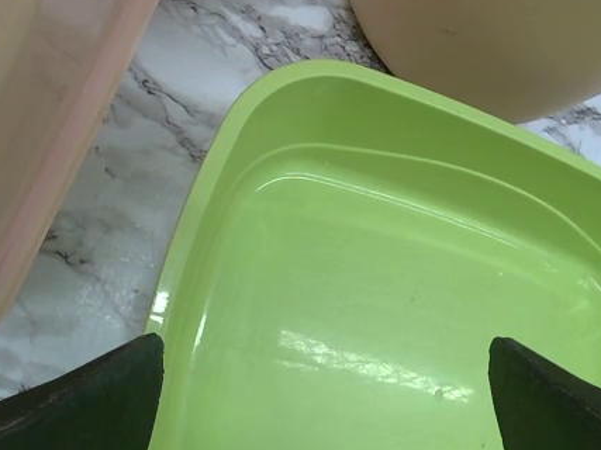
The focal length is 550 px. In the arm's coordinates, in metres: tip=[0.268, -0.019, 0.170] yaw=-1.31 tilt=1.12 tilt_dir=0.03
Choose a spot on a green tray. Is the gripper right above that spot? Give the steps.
Green tray: at (375, 227)
Going straight down, the gripper lands at: (211, 367)
Offset right in the image: about 0.095 m
Offset up in the image: about 0.087 m
Image right, in the arm's axes = (cos(yaw), sin(yaw)) = (cos(-1.31), sin(-1.31)) = (0.258, -0.966)
Image up, in the arm's axes = (-sin(yaw), cos(yaw)) = (0.966, 0.258)
Move = offset right * image right + offset up * image up = 0.095 * (0.258, -0.966) + 0.087 * (0.966, 0.258) = (0.109, -0.069) m
Goal = tip + move = (0.268, -0.019) + (0.109, -0.069) = (0.377, -0.088) m
Distance to move = sqrt(0.109^2 + (-0.069)^2) = 0.129 m
Lined up (within 0.02 m)? 0.129 >= 0.02, so no
